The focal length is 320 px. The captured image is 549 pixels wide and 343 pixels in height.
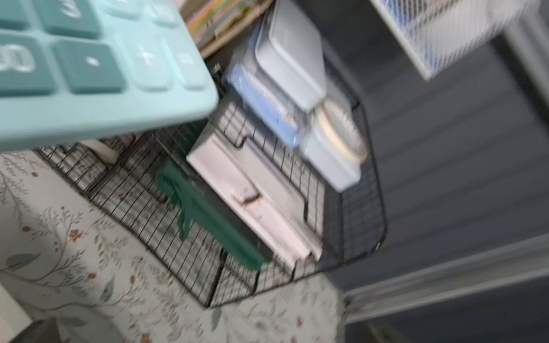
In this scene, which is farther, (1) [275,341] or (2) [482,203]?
(2) [482,203]

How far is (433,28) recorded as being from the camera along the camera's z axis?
0.366 m

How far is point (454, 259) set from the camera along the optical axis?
682mm

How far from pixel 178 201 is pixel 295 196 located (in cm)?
12.8

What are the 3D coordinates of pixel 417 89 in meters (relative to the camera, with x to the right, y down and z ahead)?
(0.211, -0.119, 0.535)

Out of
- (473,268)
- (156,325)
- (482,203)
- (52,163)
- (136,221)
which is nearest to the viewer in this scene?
(52,163)

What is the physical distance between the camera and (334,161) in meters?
0.374

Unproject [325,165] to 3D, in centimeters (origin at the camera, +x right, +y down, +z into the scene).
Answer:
(5.2, -0.8, 37.5)

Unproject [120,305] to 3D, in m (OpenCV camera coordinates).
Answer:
(-0.176, 0.142, 0.342)

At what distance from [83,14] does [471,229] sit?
69.3 cm

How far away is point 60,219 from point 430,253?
647 mm

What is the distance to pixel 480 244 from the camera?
655mm

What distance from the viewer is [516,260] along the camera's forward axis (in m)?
0.636

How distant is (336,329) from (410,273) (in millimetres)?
189

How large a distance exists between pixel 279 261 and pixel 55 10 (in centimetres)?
34.2

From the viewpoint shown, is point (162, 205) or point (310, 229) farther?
point (162, 205)

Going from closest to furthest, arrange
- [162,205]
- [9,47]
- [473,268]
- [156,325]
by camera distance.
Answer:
[9,47], [156,325], [162,205], [473,268]

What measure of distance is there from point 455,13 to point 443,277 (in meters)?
0.489

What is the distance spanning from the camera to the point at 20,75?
6.6 centimetres

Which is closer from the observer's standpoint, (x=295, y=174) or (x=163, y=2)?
(x=163, y=2)

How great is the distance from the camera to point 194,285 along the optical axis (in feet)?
1.417

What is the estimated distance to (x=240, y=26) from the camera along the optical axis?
12.89 inches

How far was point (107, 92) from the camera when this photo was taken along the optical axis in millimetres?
85
